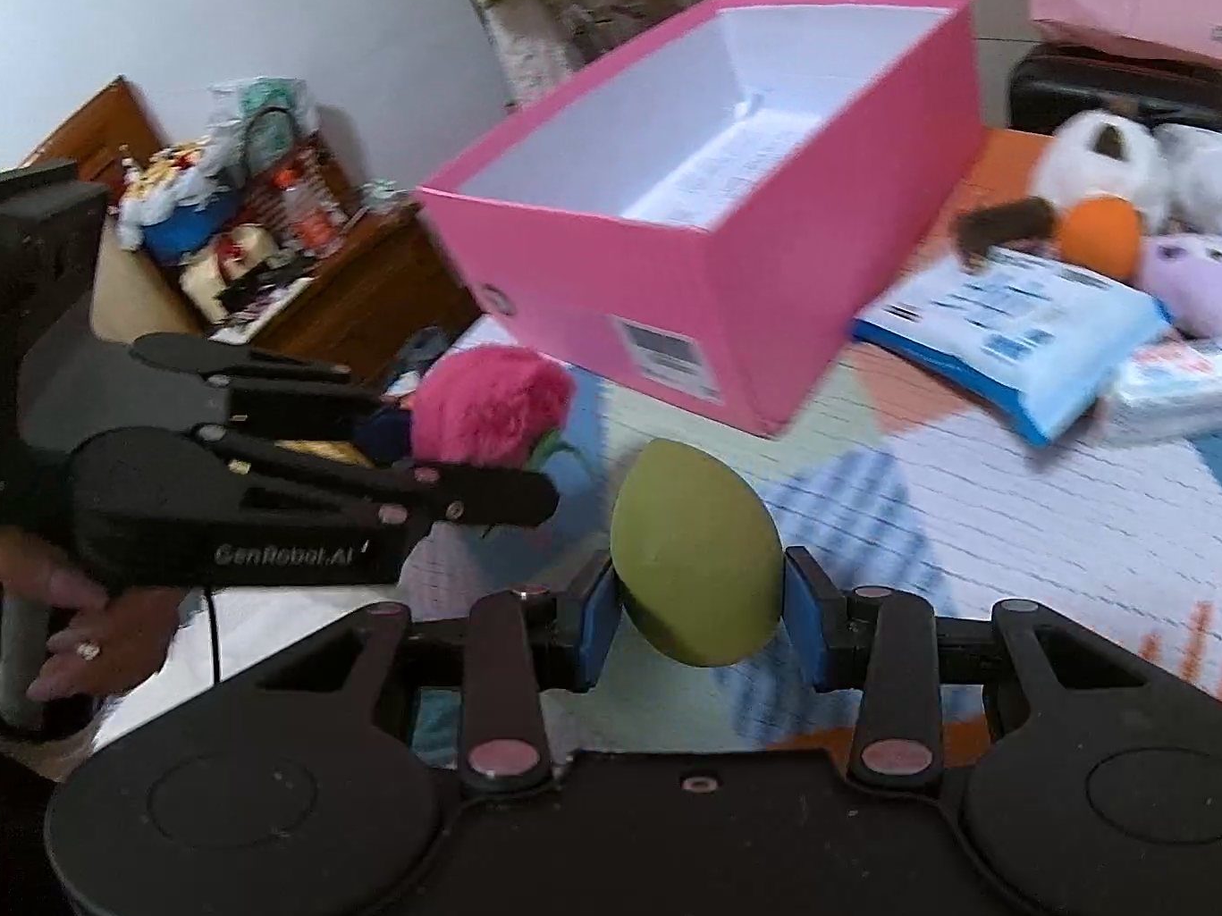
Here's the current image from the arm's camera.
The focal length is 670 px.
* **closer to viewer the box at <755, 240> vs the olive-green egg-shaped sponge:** the olive-green egg-shaped sponge
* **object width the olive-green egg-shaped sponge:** 0.035 meters
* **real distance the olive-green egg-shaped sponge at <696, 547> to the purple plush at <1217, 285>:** 0.245 meters
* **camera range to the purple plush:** 0.211 meters
